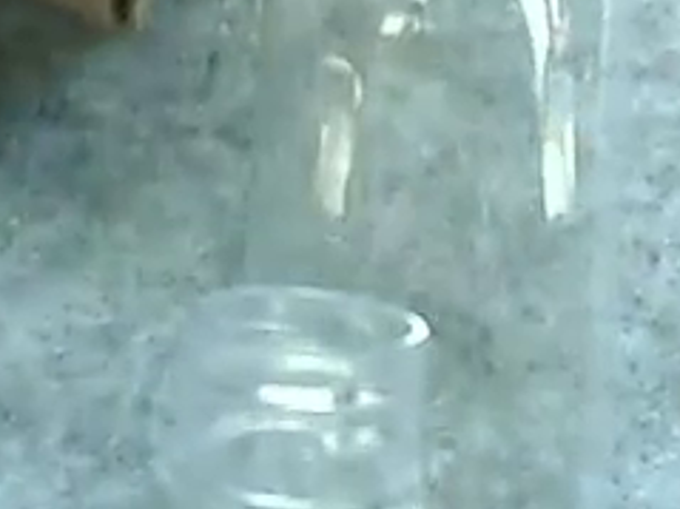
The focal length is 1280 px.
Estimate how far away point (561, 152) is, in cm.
16.4
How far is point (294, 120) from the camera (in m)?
0.159
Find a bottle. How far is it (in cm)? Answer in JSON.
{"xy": [433, 24], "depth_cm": 16.1}
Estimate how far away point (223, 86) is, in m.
0.157
